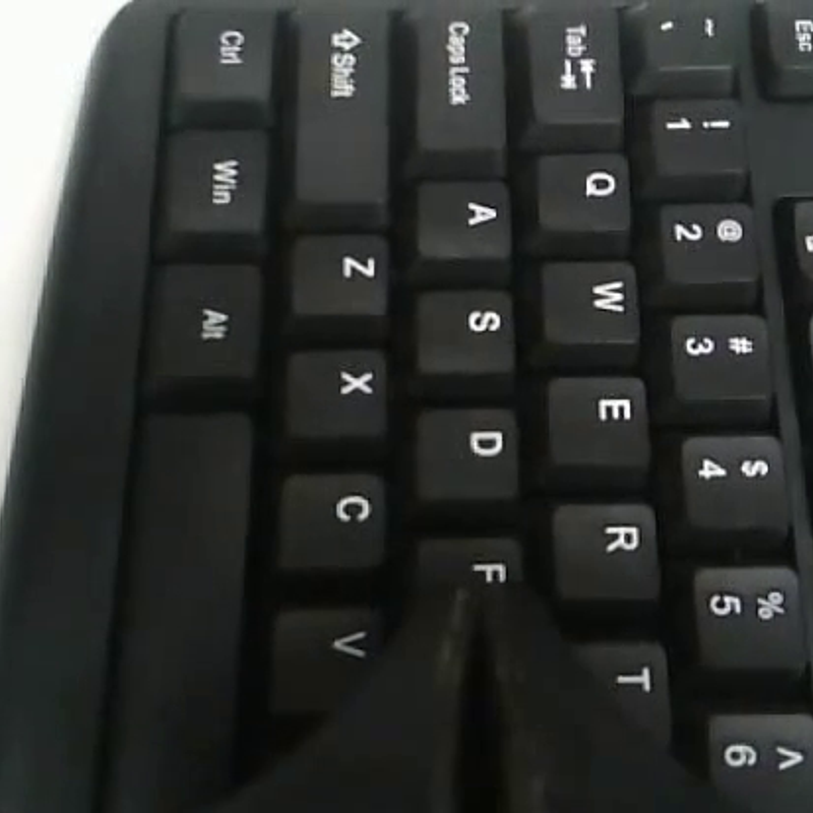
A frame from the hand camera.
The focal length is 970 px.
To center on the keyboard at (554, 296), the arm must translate right.
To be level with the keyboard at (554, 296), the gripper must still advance 4.1 centimetres.
